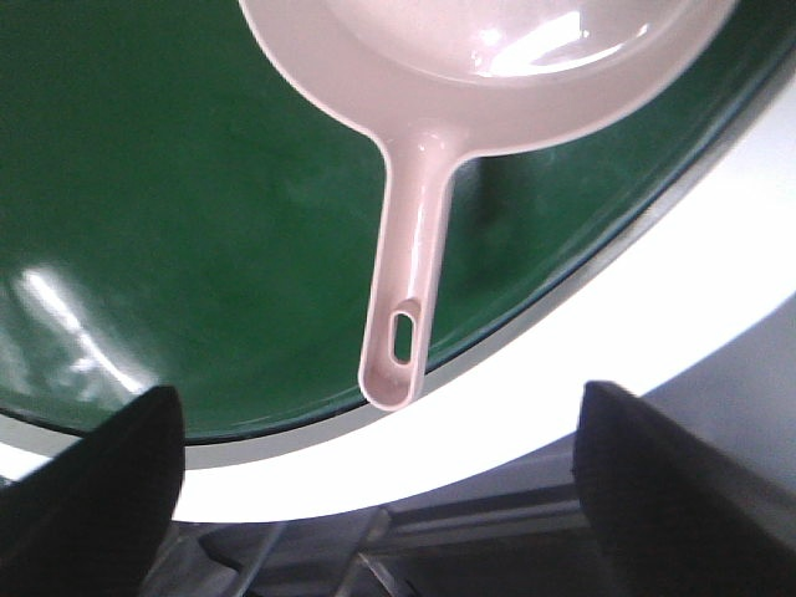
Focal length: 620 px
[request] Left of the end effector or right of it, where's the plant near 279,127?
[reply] not visible
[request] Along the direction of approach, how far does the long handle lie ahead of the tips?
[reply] about 16.0 cm
